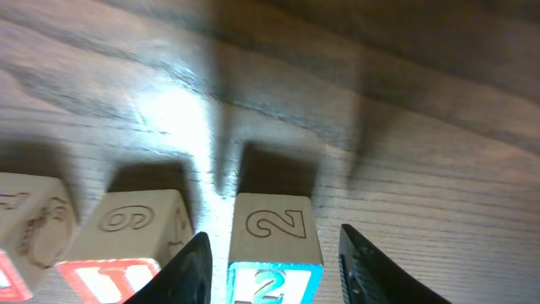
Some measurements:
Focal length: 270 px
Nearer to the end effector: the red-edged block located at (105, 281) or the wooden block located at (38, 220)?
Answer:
the red-edged block
